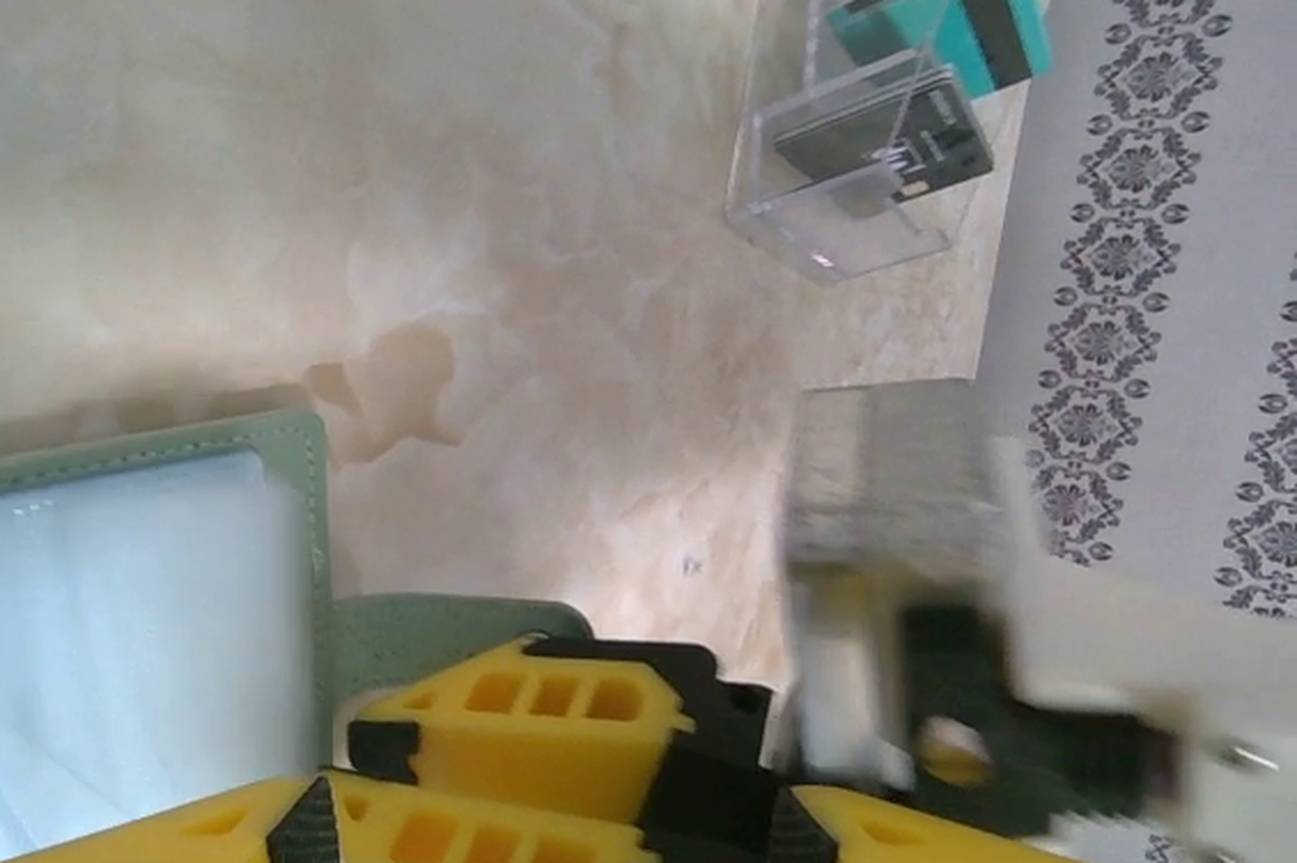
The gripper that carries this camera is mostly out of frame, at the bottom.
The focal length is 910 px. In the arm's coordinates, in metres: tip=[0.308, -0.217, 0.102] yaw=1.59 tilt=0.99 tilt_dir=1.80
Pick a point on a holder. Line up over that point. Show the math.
Holder: at (83, 604)
Spot straight below the gripper: (130, 645)
Gap right in the image ≈ -0.006 m
Gap up in the image ≈ 0.008 m
Image right, in the arm's axes = (cos(yaw), sin(yaw)) = (cos(1.59), sin(1.59)) = (-0.019, 1.000)
Image up, in the arm's axes = (-sin(yaw), cos(yaw)) = (-1.000, -0.019)
Move = gap right * image right + gap up * image up = -0.006 * (-0.019, 1.000) + 0.008 * (-1.000, -0.019) = (-0.008, -0.006) m
New position = tip + move = (0.308, -0.217) + (-0.008, -0.006) = (0.300, -0.223) m
Length of the move = sqrt((-0.008)^2 + (-0.006)^2) = 0.010 m
Lined up before the move (within 0.02 m)? 0.010 < 0.02, so yes
